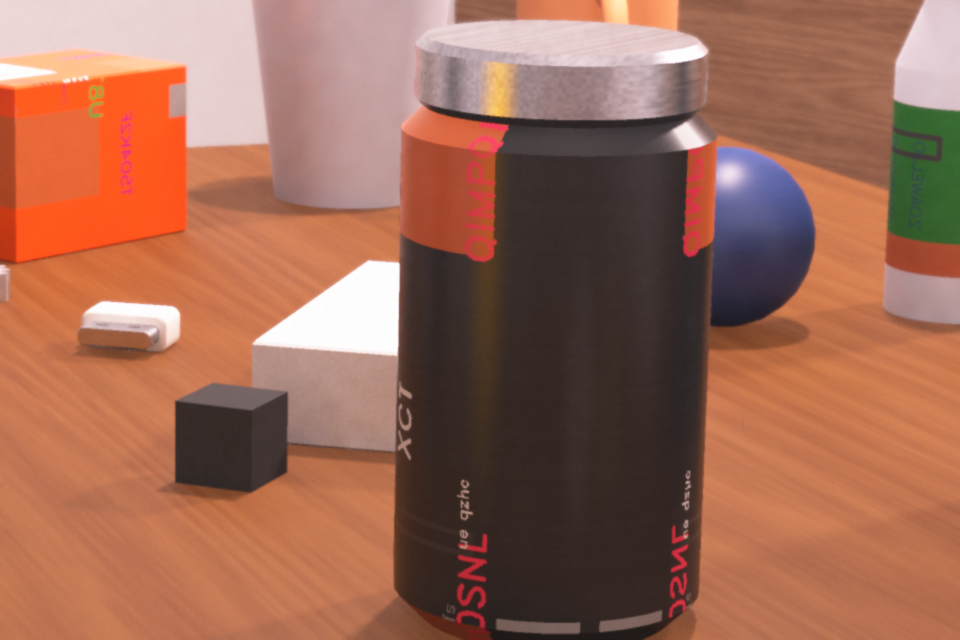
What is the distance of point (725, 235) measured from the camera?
0.925m

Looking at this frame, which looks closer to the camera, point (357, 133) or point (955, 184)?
point (955, 184)

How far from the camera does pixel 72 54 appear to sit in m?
1.094

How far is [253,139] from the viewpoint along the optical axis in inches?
207.84

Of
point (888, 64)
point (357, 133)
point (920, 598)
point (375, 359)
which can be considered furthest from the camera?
point (888, 64)

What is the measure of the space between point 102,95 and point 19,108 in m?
0.039

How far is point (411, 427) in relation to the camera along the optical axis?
646 mm

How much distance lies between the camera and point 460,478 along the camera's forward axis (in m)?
0.635

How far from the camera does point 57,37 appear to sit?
493.7cm

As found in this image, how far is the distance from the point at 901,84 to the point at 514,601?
381 mm

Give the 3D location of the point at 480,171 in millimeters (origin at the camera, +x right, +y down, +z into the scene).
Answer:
(0, -30, 619)

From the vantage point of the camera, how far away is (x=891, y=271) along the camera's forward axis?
3.219 ft

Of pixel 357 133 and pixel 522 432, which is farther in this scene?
pixel 357 133

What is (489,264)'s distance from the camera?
622mm

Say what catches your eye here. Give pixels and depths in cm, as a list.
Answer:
- plug [129,327]: 89.8 cm
- box [89,152]: 104.5 cm

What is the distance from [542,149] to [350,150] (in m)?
0.523

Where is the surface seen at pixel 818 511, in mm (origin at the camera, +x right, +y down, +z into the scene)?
(84, 48, 754)

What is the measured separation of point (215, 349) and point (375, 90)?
24.1cm
